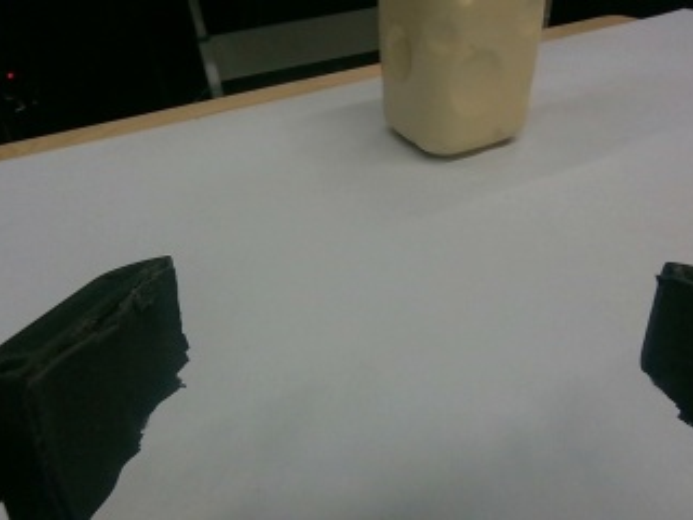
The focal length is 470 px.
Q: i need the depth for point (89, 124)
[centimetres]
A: 159.2 cm
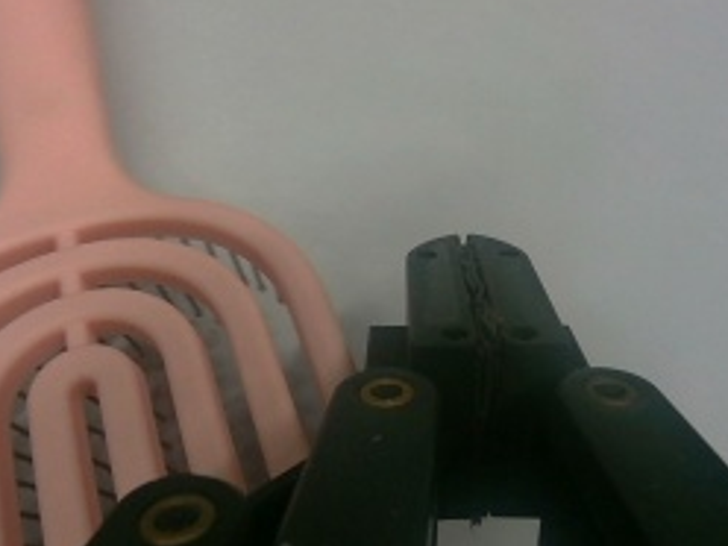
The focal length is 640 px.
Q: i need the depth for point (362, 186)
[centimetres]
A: 14.8 cm
